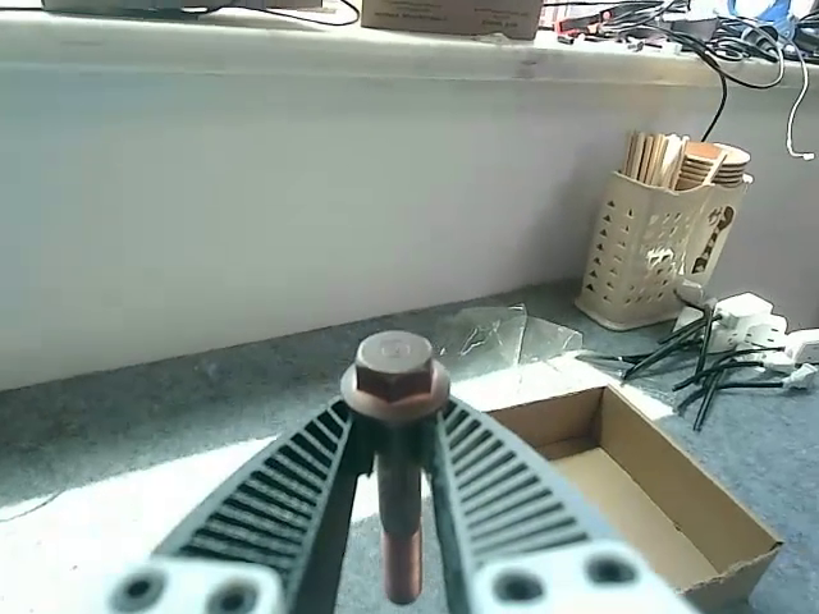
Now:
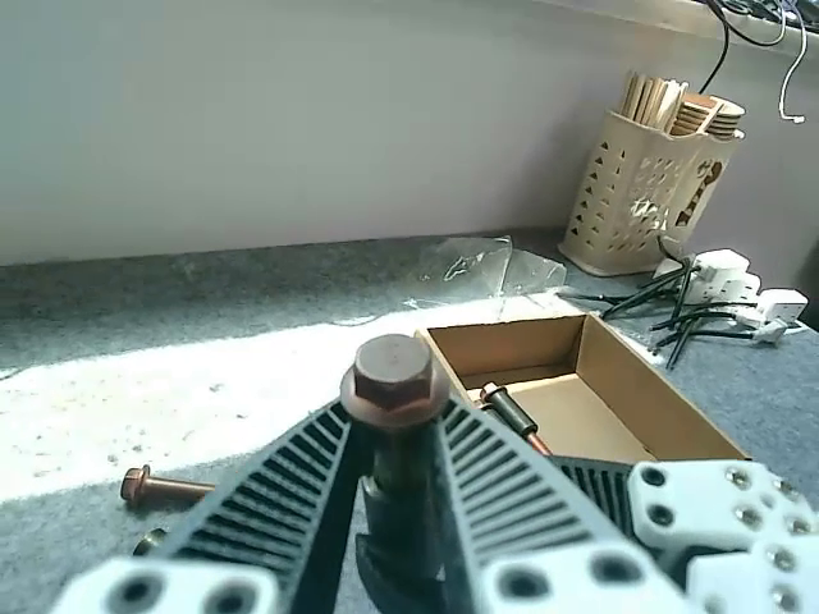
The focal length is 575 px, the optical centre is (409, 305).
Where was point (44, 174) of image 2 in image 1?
[70, 295]
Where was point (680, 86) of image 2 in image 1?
[681, 140]
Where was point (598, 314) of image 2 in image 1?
[619, 374]
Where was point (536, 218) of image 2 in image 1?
[550, 275]
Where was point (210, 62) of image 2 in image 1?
[218, 175]
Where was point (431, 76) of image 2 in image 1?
[431, 159]
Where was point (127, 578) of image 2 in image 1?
on the gripper
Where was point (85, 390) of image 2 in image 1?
[116, 511]
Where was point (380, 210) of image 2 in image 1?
[393, 287]
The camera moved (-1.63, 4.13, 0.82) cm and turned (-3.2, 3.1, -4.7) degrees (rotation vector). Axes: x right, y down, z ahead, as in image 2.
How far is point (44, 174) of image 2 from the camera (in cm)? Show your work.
In image 1: (70, 295)
Lens distortion: small
With the camera's turn undone = (70, 295) rotated by (3.2, -3.1, 4.7) degrees = (29, 232)
Shift in y = 232 - 174 = 58 px
Pixels from centre = 232 - 305 = -73 px
Depth = (focal length * move down - pixels from centre * move ahead) / shift = (575 * 4.13 - (-73) * 0.82) / 58 = (2374.75 - (-59.86)) / 58 = 2434.61 / 58 = 42.0 cm
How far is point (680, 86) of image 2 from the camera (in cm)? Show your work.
In image 1: (681, 140)
Lens distortion: small
With the camera's turn undone = (681, 140) rotated by (3.2, -3.1, 4.7) degrees = (662, 131)
Shift in y = 131 - 86 = 45 px
Pixels from centre = 131 - 305 = -174 px
Depth = (focal length * move down - pixels from centre * move ahead) / shift = (575 * 4.13 - (-174) * 0.82) / 45 = (2374.75 - (-142.68)) / 45 = 2517.43 / 45 = 55.9 cm
